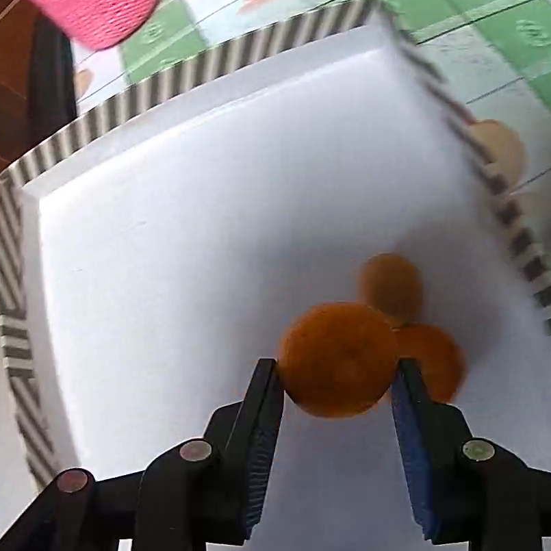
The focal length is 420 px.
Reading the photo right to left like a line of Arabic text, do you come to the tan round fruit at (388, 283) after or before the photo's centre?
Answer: before
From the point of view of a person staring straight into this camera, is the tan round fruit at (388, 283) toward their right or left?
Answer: left
